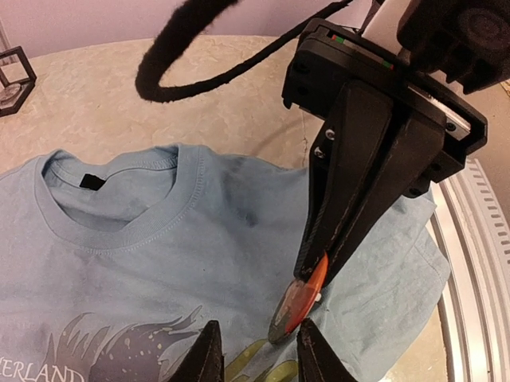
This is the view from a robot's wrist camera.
Query: Estimate the left/right move needed to align the gripper with the clothing located at x=115, y=272.
1. 10.2 centimetres left 2. 10.2 centimetres right
Result: 1
Query: How far ahead of the fingertips is the clothing located at x=115, y=272, measured along the gripper's pointing direction?
1. 7.5 centimetres 2. 14.7 centimetres
Result: 1
